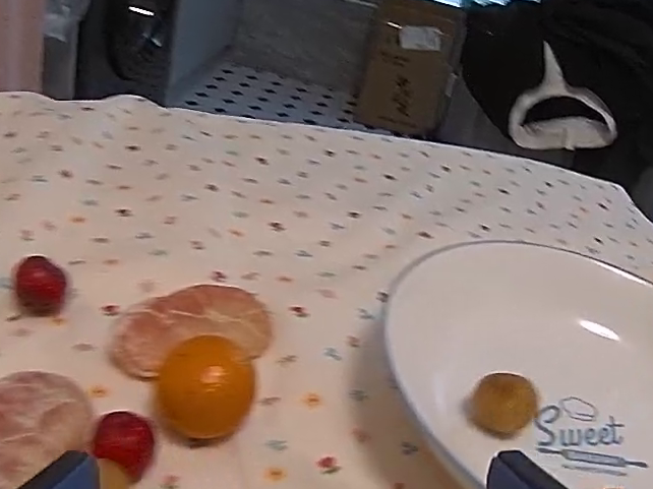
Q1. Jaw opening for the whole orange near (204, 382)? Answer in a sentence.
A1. The whole orange near (204, 382) is approximately 35 mm in width.

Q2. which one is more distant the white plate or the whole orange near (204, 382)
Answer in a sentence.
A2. Comparing the whole orange near (204, 382) and the white plate, the more distant object is the white plate.

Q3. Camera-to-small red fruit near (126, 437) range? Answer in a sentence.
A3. The estimated depth of the small red fruit near (126, 437) from the camera is 252 mm.

